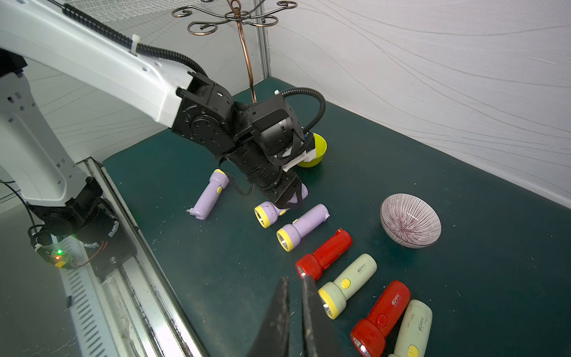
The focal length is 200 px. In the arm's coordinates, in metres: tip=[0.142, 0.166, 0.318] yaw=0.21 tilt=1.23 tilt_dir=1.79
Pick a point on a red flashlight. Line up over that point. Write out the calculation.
Red flashlight: at (314, 263)
Going straight down, the gripper lands at: (298, 353)
Error right in the image ≈ 0.031 m
Error up in the image ≈ 0.117 m
Image right, in the arm's axes = (cos(yaw), sin(yaw)) = (cos(0.21), sin(0.21)) = (0.978, 0.208)
Image up, in the arm's axes = (-sin(yaw), cos(yaw)) = (-0.208, 0.978)
Move = error right × image right + error up × image up = 0.031 × (0.978, 0.208) + 0.117 × (-0.208, 0.978) = (0.006, 0.121) m
Goal = tip + move = (0.142, 0.166) + (0.006, 0.121) = (0.148, 0.287) m
Distance to move = √(0.006² + 0.121²) = 0.121 m
Lined up already (within 0.02 m)? 0.121 ≥ 0.02, so no
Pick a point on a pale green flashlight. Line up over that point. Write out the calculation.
Pale green flashlight: at (340, 289)
Going straight down, the gripper lands at: (298, 353)
Error right in the image ≈ 0.071 m
Error up in the image ≈ 0.076 m
Image right, in the arm's axes = (cos(yaw), sin(yaw)) = (cos(0.21), sin(0.21)) = (0.978, 0.208)
Image up, in the arm's axes = (-sin(yaw), cos(yaw)) = (-0.208, 0.978)
Move = error right × image right + error up × image up = 0.071 × (0.978, 0.208) + 0.076 × (-0.208, 0.978) = (0.054, 0.089) m
Goal = tip + move = (0.142, 0.166) + (0.054, 0.089) = (0.196, 0.255) m
Distance to move = √(0.054² + 0.089²) = 0.104 m
Lined up already (within 0.02 m)? 0.104 ≥ 0.02, so no
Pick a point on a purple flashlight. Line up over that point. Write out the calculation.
Purple flashlight: at (201, 210)
Going straight down, the gripper lands at: (298, 353)
Error right in the image ≈ -0.221 m
Error up in the image ≈ 0.234 m
Image right, in the arm's axes = (cos(yaw), sin(yaw)) = (cos(0.21), sin(0.21)) = (0.978, 0.208)
Image up, in the arm's axes = (-sin(yaw), cos(yaw)) = (-0.208, 0.978)
Move = error right × image right + error up × image up = -0.221 × (0.978, 0.208) + 0.234 × (-0.208, 0.978) = (-0.265, 0.183) m
Goal = tip + move = (0.142, 0.166) + (-0.265, 0.183) = (-0.123, 0.349) m
Distance to move = √((-0.265)² + 0.183²) = 0.322 m
Lined up already (within 0.02 m)? 0.322 ≥ 0.02, so no
